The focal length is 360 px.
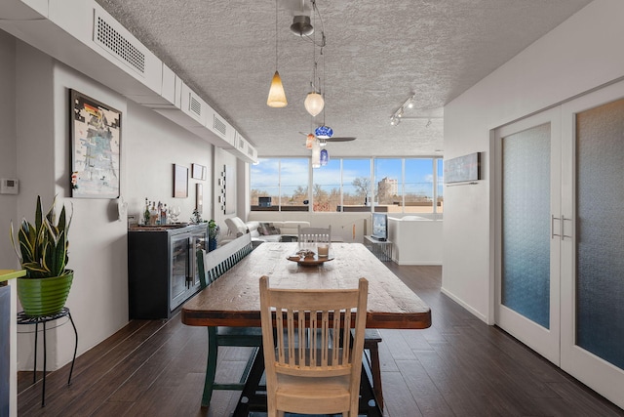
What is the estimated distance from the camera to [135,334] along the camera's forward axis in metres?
3.34

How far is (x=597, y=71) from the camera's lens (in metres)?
2.31

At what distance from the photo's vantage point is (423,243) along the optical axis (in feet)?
23.2

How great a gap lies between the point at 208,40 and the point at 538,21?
2527 millimetres

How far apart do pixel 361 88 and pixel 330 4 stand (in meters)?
1.83

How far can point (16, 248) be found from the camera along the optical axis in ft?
7.77

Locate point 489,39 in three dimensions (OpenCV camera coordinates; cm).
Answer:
(144, -136, 290)

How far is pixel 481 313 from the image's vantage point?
12.5 ft

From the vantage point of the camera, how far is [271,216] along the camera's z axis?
9.70m

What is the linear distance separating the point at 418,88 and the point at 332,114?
1.54m

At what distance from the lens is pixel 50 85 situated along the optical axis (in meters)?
2.58

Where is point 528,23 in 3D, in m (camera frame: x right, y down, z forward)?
(1.60, -1.36, 2.65)

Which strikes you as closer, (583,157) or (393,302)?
(393,302)

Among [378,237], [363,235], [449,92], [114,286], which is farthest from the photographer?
[363,235]

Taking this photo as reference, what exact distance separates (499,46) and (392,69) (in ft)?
3.12

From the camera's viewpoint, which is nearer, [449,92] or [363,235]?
[449,92]

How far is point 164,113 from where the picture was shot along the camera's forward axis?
13.0 feet

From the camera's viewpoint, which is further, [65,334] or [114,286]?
[114,286]

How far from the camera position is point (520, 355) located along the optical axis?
9.57 ft

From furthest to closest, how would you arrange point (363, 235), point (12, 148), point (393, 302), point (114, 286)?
point (363, 235) → point (114, 286) → point (12, 148) → point (393, 302)

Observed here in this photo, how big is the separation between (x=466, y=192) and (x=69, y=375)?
4096mm

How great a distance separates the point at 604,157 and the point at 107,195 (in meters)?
3.85

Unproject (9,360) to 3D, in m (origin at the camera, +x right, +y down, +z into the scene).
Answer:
(-1.44, 0.72, 1.71)
